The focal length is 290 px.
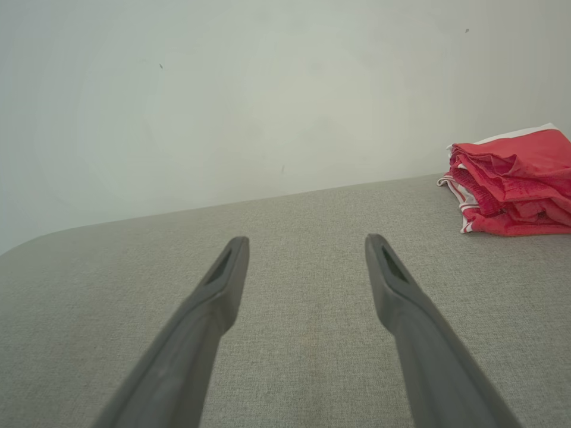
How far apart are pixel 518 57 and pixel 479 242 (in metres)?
0.449

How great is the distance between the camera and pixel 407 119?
0.571 metres

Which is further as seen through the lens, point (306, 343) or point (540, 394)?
point (306, 343)

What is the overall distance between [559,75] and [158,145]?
818mm

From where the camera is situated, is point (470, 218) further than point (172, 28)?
No

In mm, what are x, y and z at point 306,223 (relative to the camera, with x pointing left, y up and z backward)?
(-27, -12, -378)

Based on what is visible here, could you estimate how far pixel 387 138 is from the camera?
0.592m

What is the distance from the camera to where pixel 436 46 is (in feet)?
1.687

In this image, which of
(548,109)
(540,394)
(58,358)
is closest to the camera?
(540,394)

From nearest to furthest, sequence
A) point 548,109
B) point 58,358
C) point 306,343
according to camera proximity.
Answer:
point 306,343
point 58,358
point 548,109

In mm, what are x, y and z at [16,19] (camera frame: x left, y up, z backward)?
(535, 388, -623)

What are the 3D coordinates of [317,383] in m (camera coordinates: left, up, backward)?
(-0.022, -0.118, -0.192)

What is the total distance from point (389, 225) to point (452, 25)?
0.421 metres

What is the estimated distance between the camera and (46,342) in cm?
29.3

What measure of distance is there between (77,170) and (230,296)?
0.823m

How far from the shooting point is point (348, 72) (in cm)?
55.7

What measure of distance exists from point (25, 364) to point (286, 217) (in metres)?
0.313

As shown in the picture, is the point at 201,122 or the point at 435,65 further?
the point at 201,122

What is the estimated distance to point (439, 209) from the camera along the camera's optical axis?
341 mm

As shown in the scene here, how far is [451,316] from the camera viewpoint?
0.208m

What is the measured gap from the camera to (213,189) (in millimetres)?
705

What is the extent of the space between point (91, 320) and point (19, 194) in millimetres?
716

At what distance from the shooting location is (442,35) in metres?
0.506
